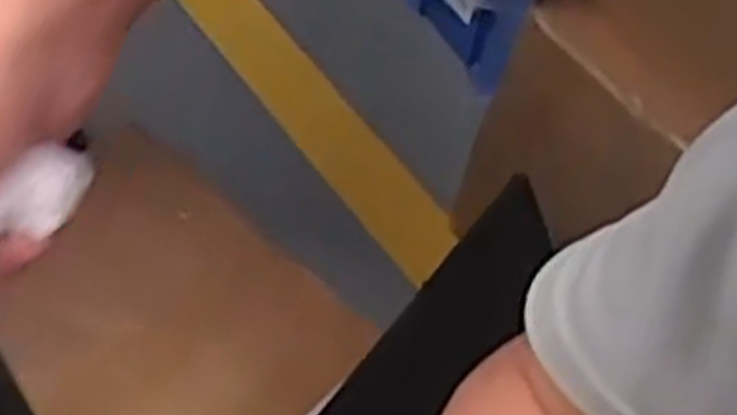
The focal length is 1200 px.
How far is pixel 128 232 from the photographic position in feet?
3.742

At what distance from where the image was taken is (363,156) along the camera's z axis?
1.564 m

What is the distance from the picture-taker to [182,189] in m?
1.220

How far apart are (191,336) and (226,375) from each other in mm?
49

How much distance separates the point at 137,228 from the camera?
1.147 metres

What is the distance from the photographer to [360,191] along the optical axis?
1.570m

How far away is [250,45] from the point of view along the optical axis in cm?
151.7

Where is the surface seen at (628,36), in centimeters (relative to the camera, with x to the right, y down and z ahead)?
(23.7, -16.0, 115.7)

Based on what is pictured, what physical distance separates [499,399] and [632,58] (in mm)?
703

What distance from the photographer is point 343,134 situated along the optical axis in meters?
1.555

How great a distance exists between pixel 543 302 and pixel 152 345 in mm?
746

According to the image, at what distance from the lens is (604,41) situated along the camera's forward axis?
1.122m

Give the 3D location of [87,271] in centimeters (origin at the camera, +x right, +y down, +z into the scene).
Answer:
(-26.2, 6.1, 110.8)

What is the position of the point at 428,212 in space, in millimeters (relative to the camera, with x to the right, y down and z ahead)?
(73, 4, 1560)
